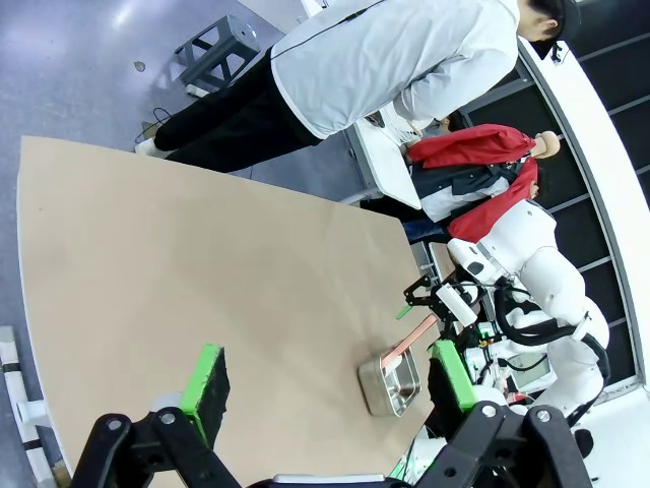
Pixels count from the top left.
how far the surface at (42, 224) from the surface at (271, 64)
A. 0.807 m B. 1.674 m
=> A
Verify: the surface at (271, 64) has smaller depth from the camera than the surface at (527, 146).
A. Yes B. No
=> A
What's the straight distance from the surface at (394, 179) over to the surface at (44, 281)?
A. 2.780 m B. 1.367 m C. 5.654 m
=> B
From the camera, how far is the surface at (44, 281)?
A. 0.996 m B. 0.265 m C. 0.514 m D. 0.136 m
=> B
